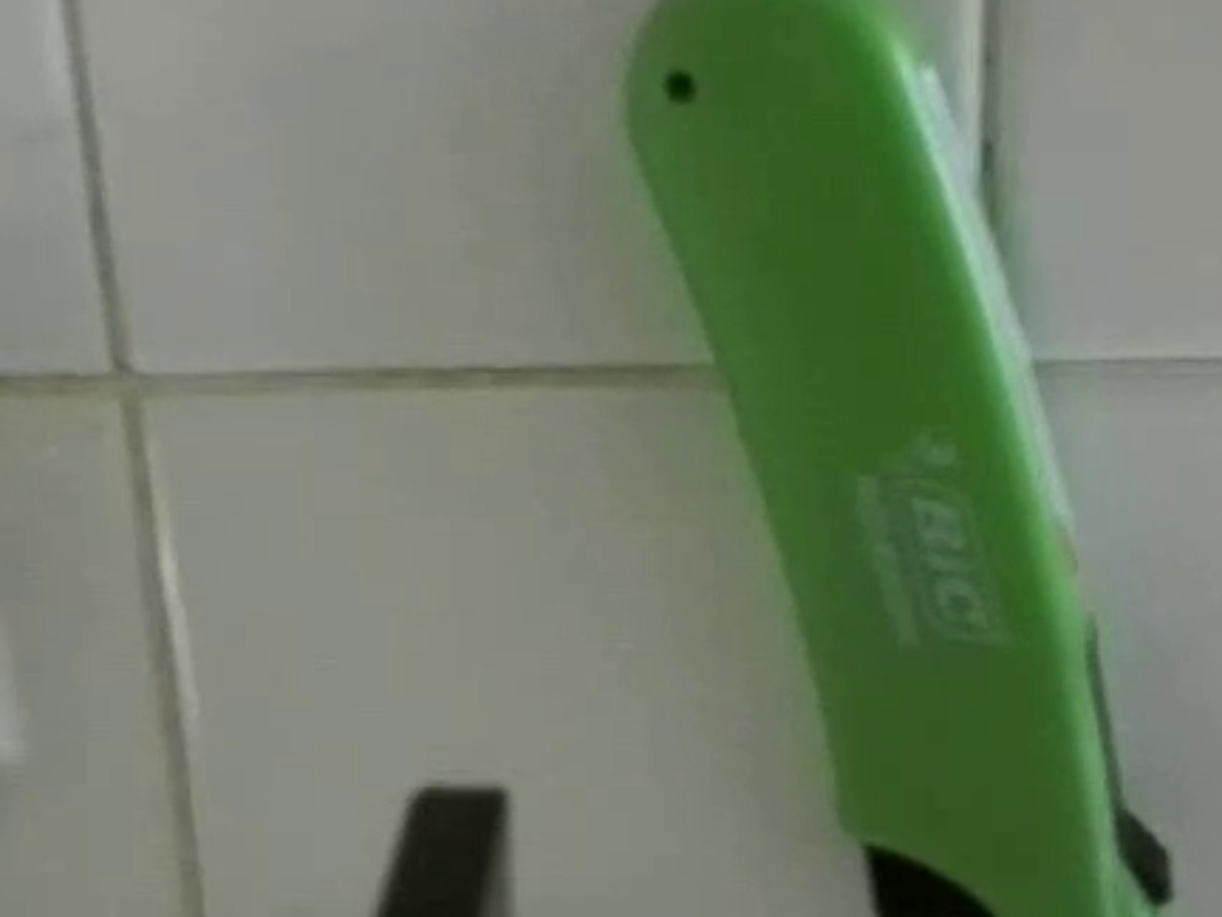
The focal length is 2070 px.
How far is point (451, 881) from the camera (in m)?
0.14
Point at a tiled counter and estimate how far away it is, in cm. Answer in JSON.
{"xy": [510, 689], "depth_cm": 28.5}
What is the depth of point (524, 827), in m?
0.29
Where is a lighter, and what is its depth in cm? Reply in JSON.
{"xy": [949, 632], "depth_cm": 24.9}
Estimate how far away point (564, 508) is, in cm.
27.5
